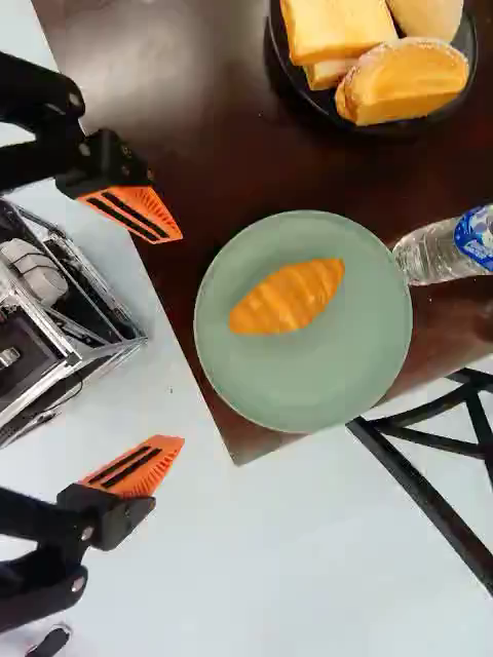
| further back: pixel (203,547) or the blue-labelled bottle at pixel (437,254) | pixel (203,547) |
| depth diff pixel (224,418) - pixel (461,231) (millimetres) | 97 |
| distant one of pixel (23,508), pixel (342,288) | pixel (342,288) |
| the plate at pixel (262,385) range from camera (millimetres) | 293 |
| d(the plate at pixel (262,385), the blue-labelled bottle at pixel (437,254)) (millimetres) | 223 |
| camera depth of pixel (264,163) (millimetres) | 284 |
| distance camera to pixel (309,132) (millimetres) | 283 |
